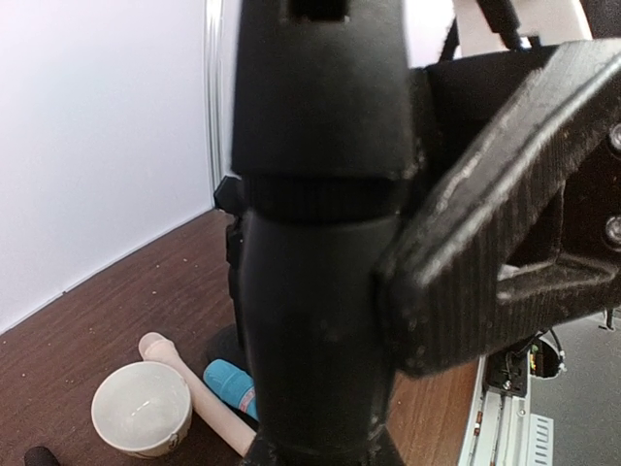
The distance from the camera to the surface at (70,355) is 0.385 meters.
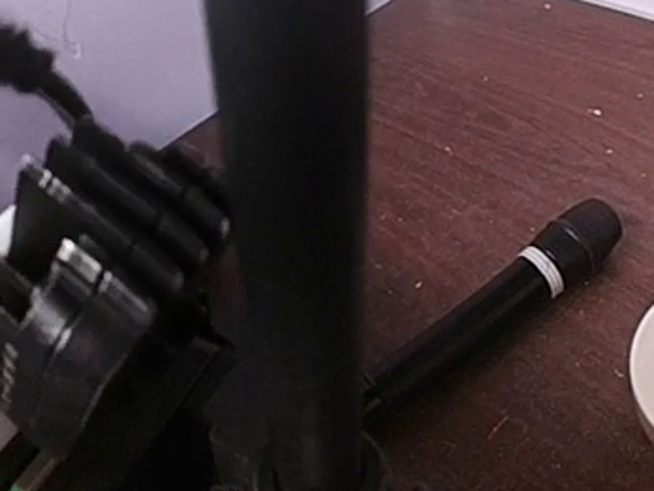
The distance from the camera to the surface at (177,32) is 0.702 meters.
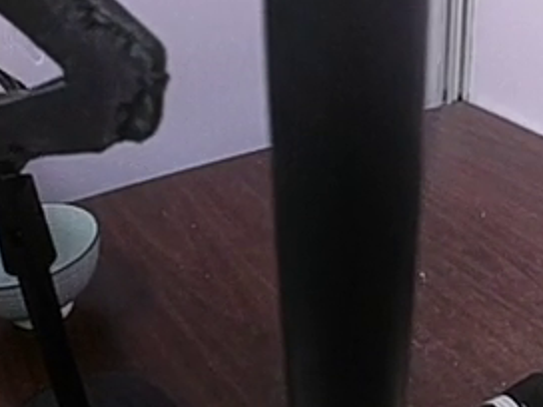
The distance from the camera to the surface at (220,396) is 0.394 meters.
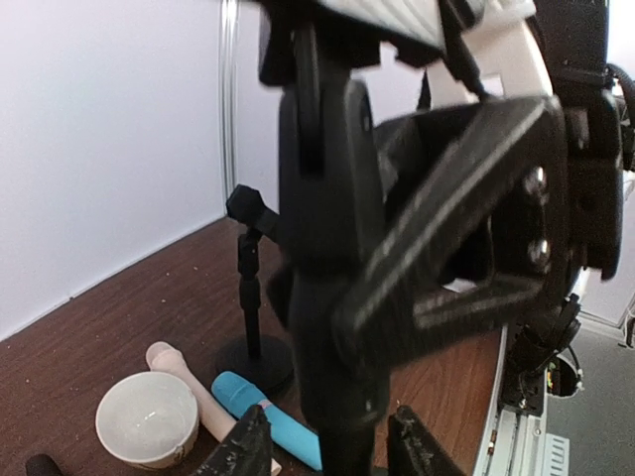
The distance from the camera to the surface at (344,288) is 0.063 meters.
